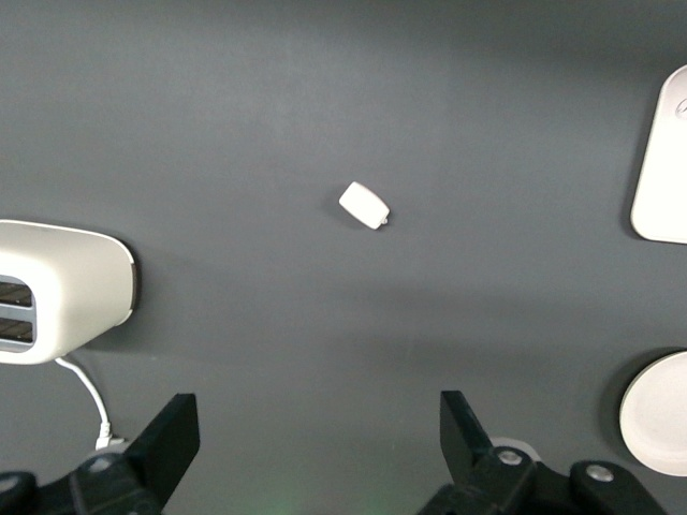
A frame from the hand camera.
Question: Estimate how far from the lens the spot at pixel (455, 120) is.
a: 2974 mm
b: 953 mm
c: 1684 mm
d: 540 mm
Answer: d

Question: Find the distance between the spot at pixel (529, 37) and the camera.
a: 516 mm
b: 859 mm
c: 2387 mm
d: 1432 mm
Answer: a

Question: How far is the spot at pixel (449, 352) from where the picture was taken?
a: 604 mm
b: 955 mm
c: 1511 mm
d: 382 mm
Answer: a

